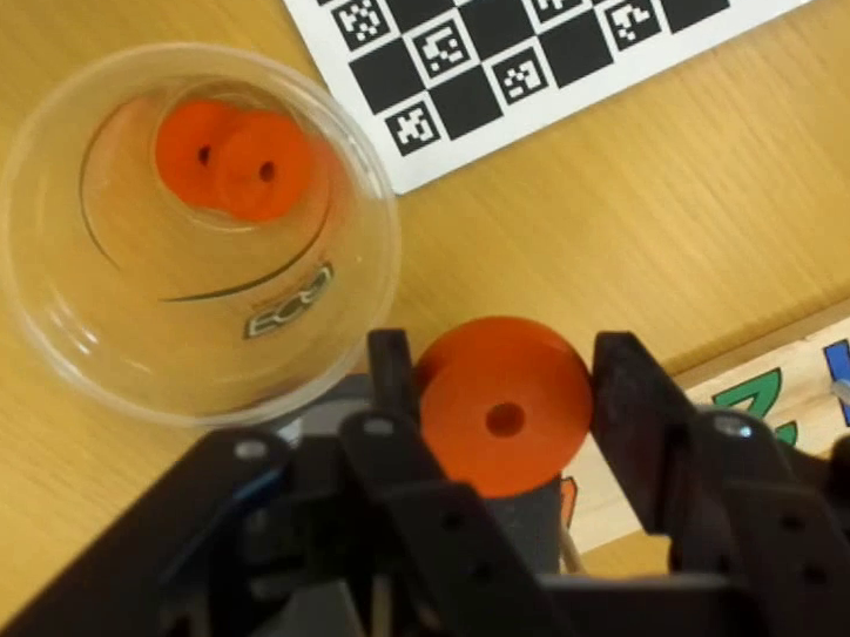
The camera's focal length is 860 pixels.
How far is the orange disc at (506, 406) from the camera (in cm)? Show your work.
Real size ~ 3.7 cm
Edge pixels: (497, 315), (516, 495)
Size in the image = sqrt((516 - 497)**2 + (495 - 315)**2) = 181 px
Depth = focal length * real size / size in the image = 860 * 3.7 / 181 = 17.6 cm
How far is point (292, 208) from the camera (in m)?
0.310
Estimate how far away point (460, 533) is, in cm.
9.4
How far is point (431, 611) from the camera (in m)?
0.084
